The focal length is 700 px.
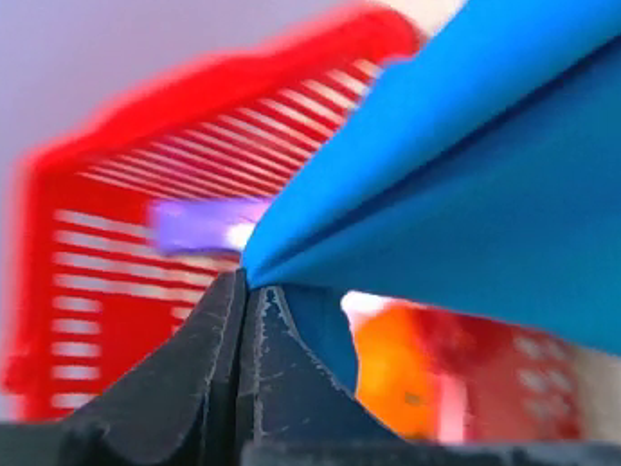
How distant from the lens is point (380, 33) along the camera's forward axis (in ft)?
1.034

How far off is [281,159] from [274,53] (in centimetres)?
12.2

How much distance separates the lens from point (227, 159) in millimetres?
467

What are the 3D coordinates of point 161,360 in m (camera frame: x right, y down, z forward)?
(-0.020, 0.017, 0.097)

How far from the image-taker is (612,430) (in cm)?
45.5

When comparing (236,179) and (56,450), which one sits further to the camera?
(236,179)

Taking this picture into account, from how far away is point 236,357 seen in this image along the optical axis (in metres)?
0.100

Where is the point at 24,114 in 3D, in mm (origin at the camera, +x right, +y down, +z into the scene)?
(-220, -91, 526)

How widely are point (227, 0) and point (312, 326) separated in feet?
1.524

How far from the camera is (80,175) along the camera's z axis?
491 millimetres

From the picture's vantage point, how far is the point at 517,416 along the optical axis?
37.0 centimetres

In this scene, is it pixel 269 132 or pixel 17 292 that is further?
pixel 17 292

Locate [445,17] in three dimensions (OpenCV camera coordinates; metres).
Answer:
(0.110, -0.177, 0.564)

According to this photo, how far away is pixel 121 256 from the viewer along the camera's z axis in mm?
528

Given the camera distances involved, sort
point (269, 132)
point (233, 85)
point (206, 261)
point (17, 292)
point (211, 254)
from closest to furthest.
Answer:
point (233, 85) < point (269, 132) < point (17, 292) < point (211, 254) < point (206, 261)

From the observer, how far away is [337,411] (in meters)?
0.081

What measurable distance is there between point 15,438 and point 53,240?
0.484 metres

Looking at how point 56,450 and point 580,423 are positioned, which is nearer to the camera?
point 56,450

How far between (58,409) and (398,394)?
0.803ft

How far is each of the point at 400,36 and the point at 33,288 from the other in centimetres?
30.5

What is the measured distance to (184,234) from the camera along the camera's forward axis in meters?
0.515

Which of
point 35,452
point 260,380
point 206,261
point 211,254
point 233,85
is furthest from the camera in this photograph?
point 206,261

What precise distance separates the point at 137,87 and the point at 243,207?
14.6cm
